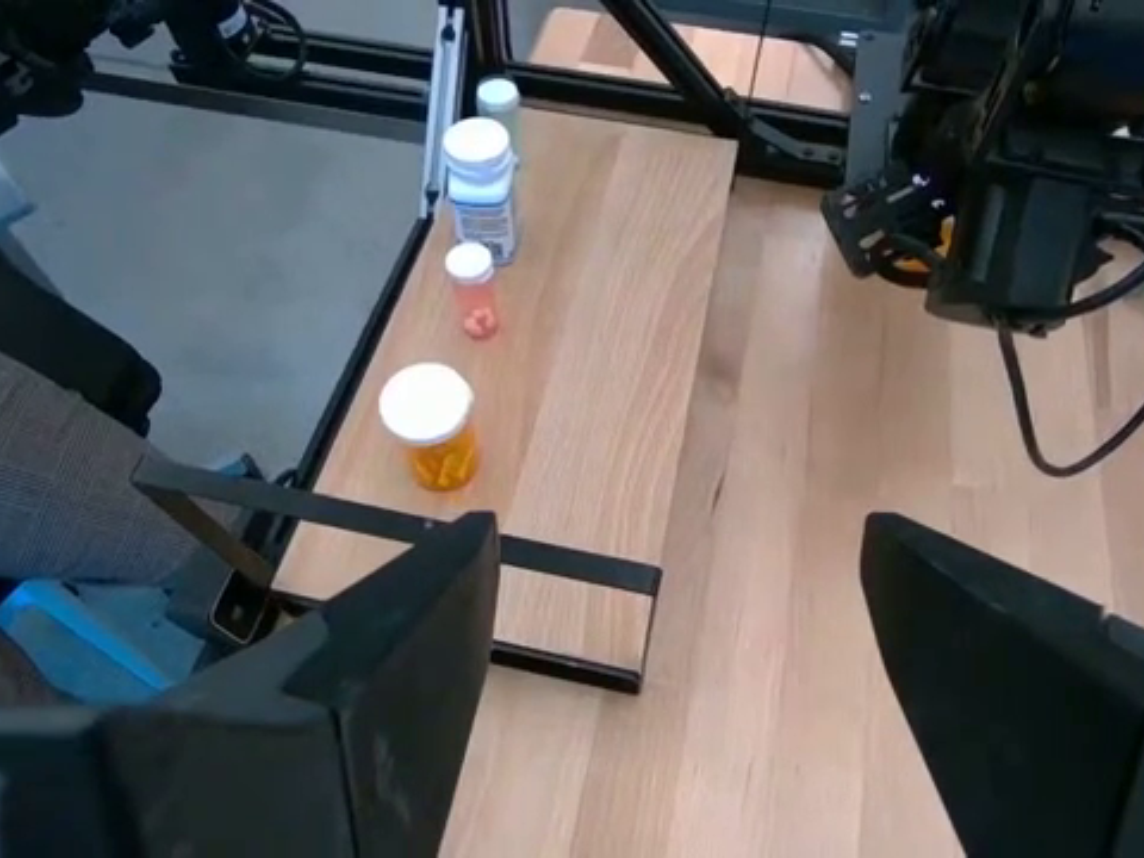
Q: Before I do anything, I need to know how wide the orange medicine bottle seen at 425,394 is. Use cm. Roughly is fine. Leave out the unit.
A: 4
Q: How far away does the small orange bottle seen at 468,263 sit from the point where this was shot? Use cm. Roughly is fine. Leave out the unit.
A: 43
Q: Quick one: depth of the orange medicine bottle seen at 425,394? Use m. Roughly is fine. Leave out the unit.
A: 0.38
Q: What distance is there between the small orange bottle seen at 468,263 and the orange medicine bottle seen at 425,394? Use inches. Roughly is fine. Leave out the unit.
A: 4
